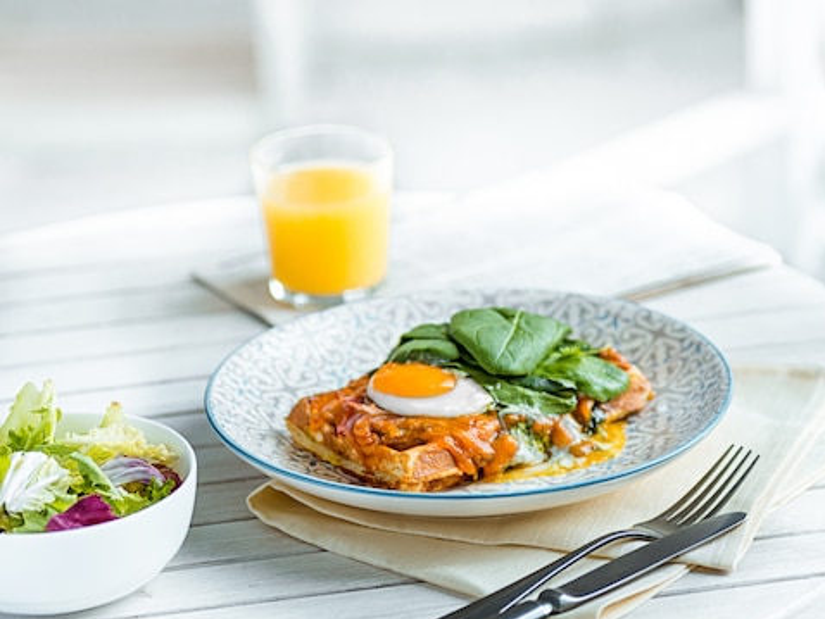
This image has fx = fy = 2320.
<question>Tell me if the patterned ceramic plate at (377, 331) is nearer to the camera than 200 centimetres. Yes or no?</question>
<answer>Yes</answer>
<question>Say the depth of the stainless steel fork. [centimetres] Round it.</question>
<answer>112</answer>
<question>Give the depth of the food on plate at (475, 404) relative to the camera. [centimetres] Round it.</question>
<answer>117</answer>
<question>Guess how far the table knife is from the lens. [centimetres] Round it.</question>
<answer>106</answer>
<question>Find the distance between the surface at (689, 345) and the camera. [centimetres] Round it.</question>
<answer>128</answer>
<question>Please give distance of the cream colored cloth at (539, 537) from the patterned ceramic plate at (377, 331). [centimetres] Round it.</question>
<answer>25</answer>
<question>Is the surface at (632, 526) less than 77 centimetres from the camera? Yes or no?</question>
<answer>No</answer>
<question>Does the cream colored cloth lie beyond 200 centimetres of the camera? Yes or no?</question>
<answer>No</answer>
